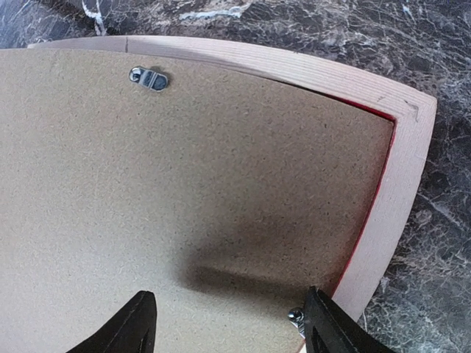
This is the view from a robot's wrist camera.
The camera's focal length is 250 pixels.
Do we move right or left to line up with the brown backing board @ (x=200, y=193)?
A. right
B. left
B
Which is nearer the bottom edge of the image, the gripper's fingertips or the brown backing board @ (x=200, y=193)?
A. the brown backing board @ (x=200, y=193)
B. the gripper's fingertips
B
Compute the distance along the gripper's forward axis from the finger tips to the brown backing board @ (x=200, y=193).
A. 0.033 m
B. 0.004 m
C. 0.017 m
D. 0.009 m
A
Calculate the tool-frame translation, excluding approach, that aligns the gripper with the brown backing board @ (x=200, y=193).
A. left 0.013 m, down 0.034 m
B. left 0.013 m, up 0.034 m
B
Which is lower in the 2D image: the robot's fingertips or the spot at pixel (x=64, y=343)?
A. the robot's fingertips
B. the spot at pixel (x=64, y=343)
B
